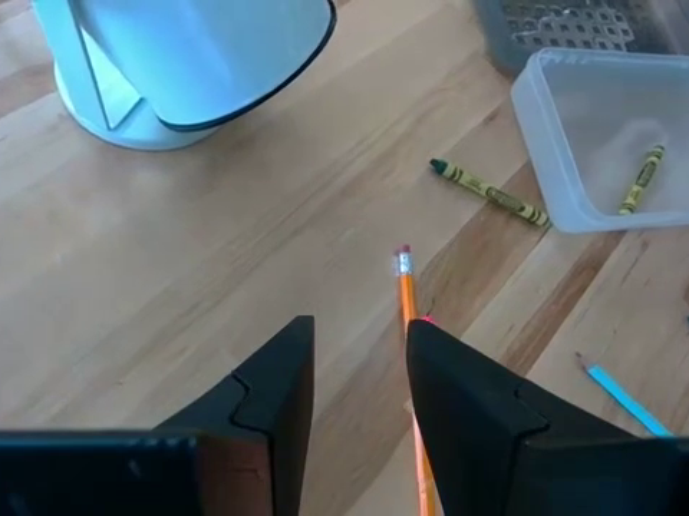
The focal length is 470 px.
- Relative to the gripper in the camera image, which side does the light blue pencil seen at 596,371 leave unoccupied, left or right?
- Left.
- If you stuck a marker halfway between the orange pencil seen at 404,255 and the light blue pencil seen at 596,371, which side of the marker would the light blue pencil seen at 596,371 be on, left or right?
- Right.
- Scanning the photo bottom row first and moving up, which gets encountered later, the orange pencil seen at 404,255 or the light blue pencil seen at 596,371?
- The orange pencil.
